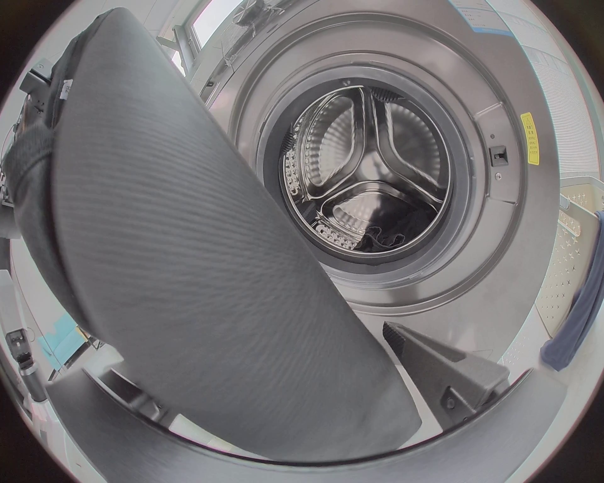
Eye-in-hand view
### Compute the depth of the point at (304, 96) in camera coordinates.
17.1 cm

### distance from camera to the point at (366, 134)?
37.1 cm

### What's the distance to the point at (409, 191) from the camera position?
39.1 cm

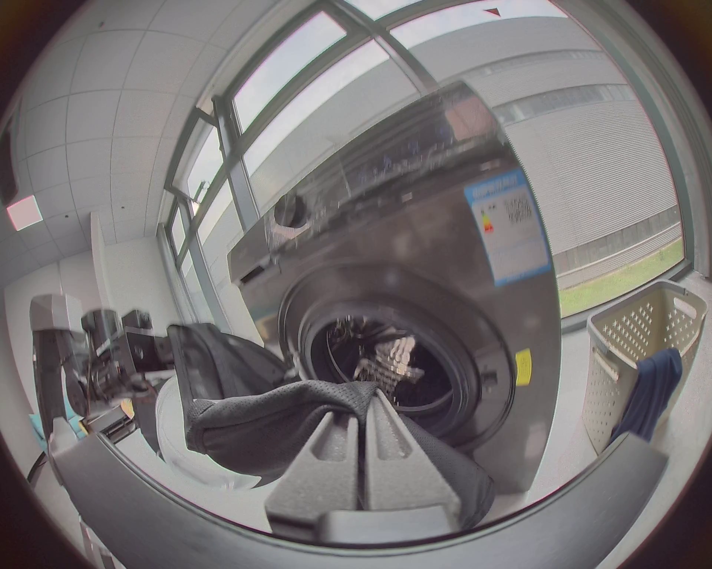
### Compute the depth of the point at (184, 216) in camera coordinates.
217.1 cm

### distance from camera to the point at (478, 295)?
19.6 cm

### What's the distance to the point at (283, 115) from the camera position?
110.7 cm

